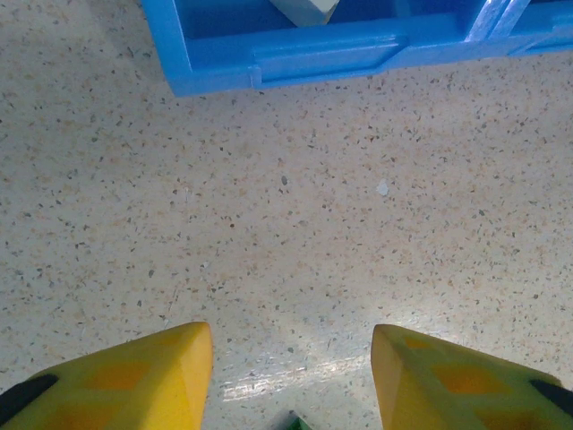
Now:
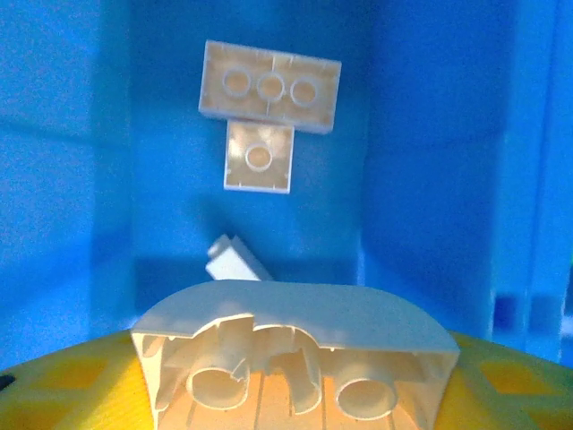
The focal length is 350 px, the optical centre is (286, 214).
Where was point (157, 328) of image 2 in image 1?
moved
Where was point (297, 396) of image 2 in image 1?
out of view
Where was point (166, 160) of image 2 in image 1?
out of view
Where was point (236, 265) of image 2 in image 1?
out of view
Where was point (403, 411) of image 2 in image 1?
out of view
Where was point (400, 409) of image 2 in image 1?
out of view
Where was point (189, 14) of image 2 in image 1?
out of view
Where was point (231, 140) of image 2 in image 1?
out of view
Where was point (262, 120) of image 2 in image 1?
out of view
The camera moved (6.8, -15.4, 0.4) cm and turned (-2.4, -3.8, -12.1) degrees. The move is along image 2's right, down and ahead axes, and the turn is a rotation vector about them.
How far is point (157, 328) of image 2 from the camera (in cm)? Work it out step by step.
Same point in image 1: it moved, so can't triangulate
Estimated depth ≈ 7.1 cm
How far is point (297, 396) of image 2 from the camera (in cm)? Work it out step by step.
Same point in image 1: out of view, so can't triangulate
Estimated depth ≈ 7.5 cm
